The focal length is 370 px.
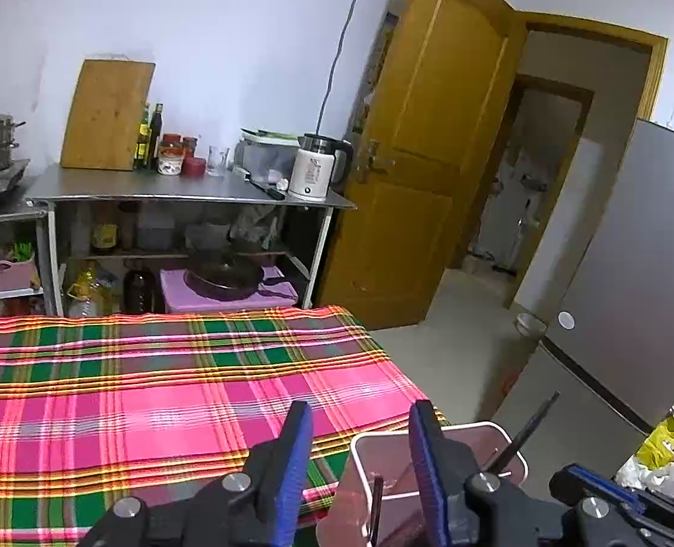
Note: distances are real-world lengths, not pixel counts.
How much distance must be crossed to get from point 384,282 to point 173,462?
5.340 feet

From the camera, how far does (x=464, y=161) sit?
1.774m

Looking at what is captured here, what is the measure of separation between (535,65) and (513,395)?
9.302 feet

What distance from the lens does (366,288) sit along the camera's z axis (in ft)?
6.018

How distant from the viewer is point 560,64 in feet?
7.514

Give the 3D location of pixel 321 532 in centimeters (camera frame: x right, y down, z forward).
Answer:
(-1.8, 24.0, 28.7)

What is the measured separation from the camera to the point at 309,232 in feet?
5.261

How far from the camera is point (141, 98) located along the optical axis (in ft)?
3.821

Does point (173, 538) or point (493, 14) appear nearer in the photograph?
point (173, 538)

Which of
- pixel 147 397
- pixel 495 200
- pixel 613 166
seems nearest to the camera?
pixel 147 397

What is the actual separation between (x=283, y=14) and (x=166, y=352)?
1.503 metres

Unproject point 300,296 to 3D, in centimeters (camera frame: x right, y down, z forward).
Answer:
(-15.6, 9.5, 156.6)

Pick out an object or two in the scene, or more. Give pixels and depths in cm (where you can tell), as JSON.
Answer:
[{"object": "utensil holder", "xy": [424, 503]}, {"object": "plaid tablecloth", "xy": [92, 425], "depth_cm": 31.7}]

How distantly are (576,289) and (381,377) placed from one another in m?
0.770

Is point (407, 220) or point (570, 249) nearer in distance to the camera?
point (407, 220)

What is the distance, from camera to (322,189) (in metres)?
1.335

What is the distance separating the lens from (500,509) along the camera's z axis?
0.061m

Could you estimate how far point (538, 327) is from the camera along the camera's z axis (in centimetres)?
258.1
